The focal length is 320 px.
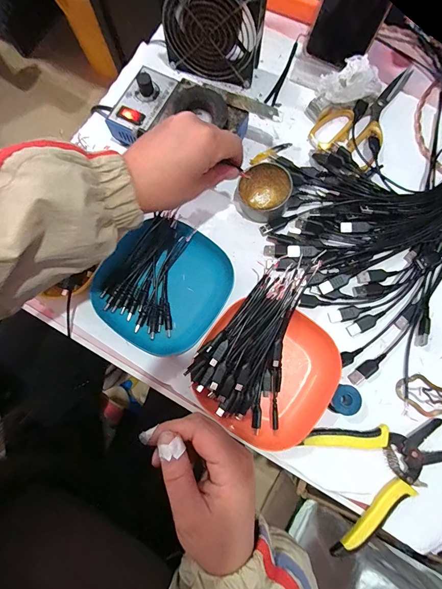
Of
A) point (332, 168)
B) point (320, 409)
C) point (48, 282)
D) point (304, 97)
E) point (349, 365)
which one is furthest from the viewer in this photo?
point (304, 97)

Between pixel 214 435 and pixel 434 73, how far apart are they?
1.772ft

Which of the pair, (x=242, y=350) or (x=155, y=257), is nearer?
(x=242, y=350)

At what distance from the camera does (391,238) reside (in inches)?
14.76

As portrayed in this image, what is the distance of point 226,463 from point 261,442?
0.105m

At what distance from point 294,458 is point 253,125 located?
0.413 m

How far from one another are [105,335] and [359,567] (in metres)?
0.430

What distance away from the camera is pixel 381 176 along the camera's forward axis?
1.271 feet

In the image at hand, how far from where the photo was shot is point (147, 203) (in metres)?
0.265

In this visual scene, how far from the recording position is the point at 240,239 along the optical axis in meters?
0.394

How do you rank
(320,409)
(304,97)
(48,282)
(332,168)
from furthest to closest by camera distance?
(304,97)
(332,168)
(320,409)
(48,282)

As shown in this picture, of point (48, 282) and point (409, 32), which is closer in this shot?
point (48, 282)

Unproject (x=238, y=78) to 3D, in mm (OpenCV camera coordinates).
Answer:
(24, -294, 435)

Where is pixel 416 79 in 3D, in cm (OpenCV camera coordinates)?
(26.9, -29.4, 43.9)

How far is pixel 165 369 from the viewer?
0.355 metres

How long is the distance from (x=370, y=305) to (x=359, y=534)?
23.3cm

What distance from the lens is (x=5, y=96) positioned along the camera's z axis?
1082 millimetres

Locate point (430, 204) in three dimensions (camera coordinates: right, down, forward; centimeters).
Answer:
(24.3, -10.4, 37.1)

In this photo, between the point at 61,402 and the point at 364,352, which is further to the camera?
the point at 61,402

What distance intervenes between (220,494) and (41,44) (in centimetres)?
135.3

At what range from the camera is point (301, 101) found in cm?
43.6

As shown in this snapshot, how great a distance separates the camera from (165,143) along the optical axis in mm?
259

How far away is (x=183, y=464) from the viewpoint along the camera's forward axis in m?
0.229
